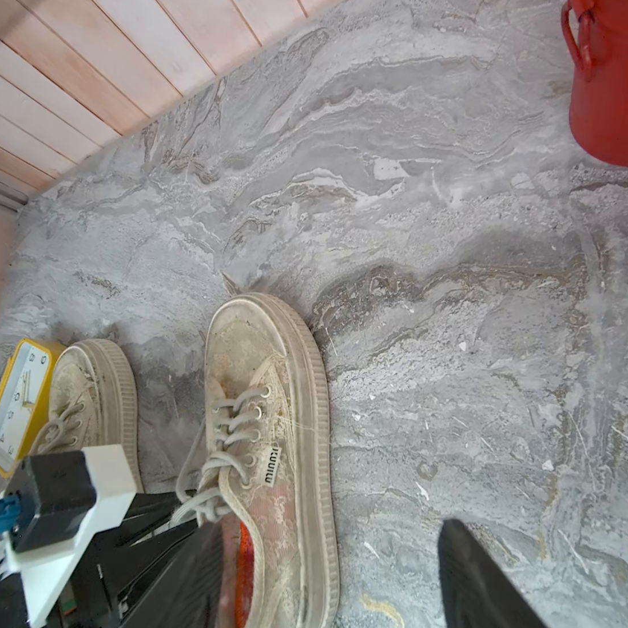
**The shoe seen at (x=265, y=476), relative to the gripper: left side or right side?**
That's left.

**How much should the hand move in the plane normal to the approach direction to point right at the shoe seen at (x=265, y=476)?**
Move 4.8 centimeters to the left and 11.4 centimeters down.

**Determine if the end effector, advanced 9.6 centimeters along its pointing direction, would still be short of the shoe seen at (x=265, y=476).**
yes

